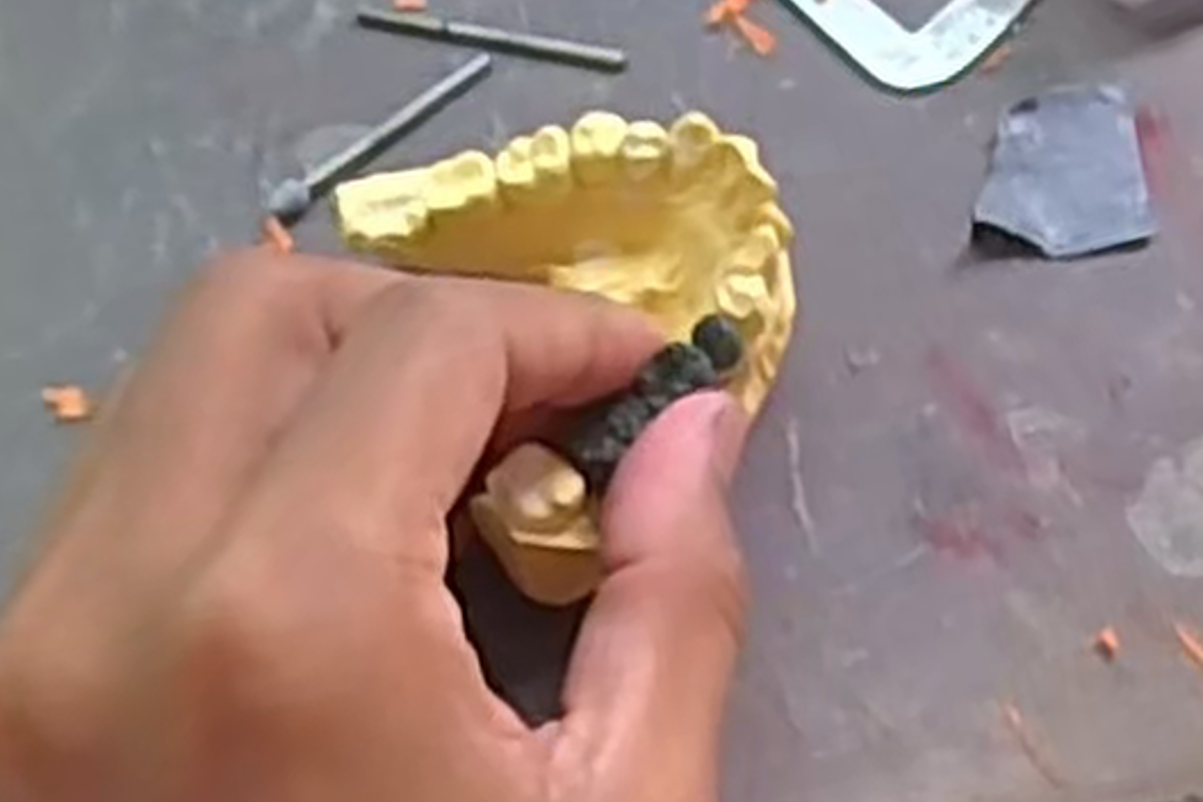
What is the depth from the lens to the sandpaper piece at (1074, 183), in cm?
27.8
